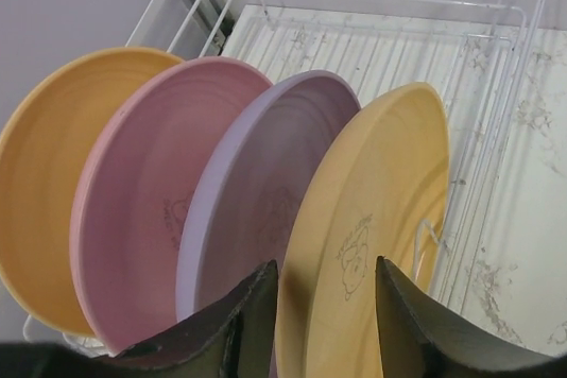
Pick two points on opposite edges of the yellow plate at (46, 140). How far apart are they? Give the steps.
True size ≈ 15.4 cm
Edges: (23, 306), (105, 50)
Apparent size = √((105 − 23)² + (306 − 50)²) = 269 px
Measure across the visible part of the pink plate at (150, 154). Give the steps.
True size ≈ 15.7 cm
Edges: (95, 331), (204, 58)
Apparent size = √((204 − 95)² + (331 − 58)²) = 294 px
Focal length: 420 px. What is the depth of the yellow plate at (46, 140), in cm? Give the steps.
Distance = focal length × true size / apparent size = 420 × 15.4 / 269 = 24.0 cm
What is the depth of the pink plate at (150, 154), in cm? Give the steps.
Distance = focal length × true size / apparent size = 420 × 15.7 / 294 = 22.4 cm
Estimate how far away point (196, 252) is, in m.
0.163
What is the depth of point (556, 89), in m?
0.361
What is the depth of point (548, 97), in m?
0.361
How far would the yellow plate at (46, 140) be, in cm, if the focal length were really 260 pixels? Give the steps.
Distance = focal length × true size / apparent size = 260 × 15.4 / 269 = 14.9 cm
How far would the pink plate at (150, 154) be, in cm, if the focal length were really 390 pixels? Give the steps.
Distance = focal length × true size / apparent size = 390 × 15.7 / 294 = 20.8 cm
